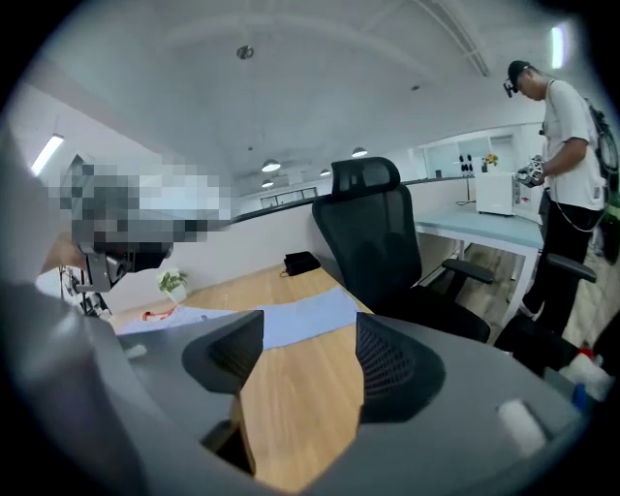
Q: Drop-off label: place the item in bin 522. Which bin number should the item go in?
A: The item should go in bin 522.
Q: Compare pixel column 243, row 118 with pixel column 377, row 120: which one is closer to the camera?
A: pixel column 243, row 118
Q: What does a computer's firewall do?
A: Filters network traffic
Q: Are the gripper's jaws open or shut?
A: Open
Q: What distance separates pixel column 400, row 127 from the camera, in centimetres? No need to be exact.
A: 343 centimetres
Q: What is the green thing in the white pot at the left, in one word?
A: Plant
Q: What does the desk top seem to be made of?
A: It seems to be made of wood or a wood-look laminate.
Q: Estimate how far from the lens the black office chair seen at column 377, row 241 is. Measure in centimetres. No need to be exact.
A: 61 centimetres
Q: Find the depth of the sleeve seen at column 299, row 317. Measure in centimetres. No need to be exact.
A: 31 centimetres
